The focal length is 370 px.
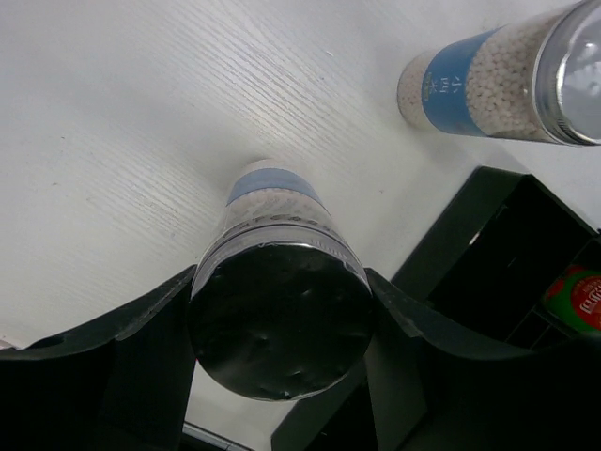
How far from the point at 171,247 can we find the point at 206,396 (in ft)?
0.464

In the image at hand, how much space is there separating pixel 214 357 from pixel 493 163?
0.950 ft

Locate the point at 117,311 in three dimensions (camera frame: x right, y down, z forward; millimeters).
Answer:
(-47, 21, 96)

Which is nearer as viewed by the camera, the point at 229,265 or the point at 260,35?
the point at 229,265

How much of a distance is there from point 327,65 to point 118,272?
220 mm

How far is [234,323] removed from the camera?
0.103 meters

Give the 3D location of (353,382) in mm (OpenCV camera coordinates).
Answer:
(44, 119, 287)

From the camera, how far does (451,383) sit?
60mm

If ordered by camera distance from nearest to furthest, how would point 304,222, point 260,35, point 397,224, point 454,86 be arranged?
point 304,222 < point 454,86 < point 260,35 < point 397,224

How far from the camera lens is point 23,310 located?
27.7cm

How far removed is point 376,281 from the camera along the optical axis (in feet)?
0.404

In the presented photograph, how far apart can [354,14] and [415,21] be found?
4.6cm

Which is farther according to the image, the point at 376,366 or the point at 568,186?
the point at 568,186

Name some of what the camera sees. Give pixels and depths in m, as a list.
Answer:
- white table [141,113]: 0.253 m
- blue label [270,188]: 0.160 m

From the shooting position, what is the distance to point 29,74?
236 millimetres

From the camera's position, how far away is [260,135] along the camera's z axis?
0.885ft

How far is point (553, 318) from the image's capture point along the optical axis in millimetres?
326

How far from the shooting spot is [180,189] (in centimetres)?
27.1
